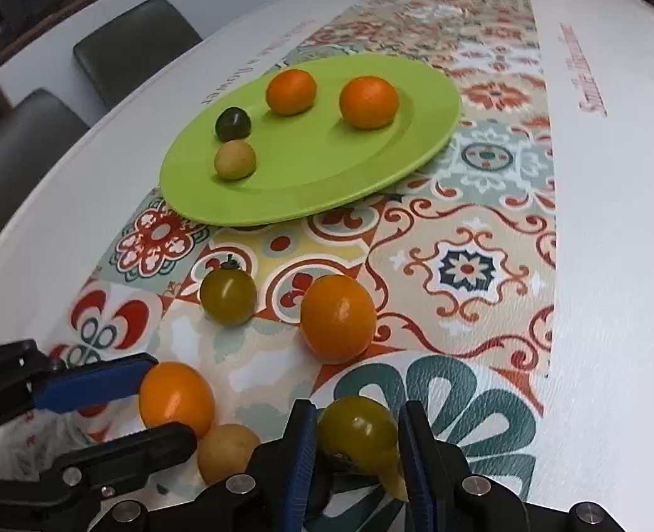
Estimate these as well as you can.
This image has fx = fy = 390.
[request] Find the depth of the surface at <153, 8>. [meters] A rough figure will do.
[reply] It's roughly 0.90 m from the lens.
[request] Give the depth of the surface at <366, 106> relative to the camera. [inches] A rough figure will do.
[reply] Its depth is about 9 in.
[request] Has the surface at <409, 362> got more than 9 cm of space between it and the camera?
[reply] yes
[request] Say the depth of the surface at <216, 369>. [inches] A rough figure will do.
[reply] Roughly 7 in.
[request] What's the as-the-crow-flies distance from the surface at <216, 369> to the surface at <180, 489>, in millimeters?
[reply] Close to 58 mm.
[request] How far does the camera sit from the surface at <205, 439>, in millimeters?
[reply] It's roughly 128 mm from the lens.
